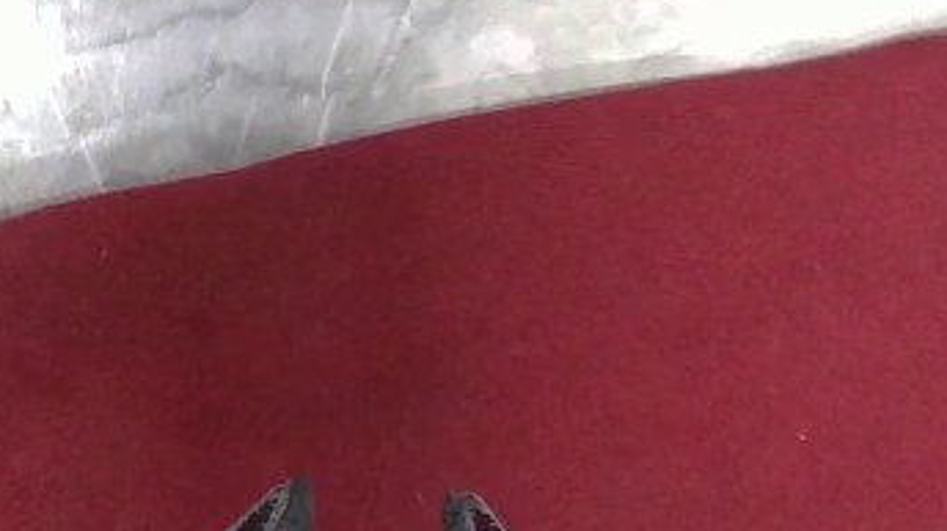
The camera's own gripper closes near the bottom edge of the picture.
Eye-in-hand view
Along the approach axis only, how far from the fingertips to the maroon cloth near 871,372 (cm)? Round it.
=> 6 centimeters
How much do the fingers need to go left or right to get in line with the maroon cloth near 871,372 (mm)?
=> Right by 94 millimeters
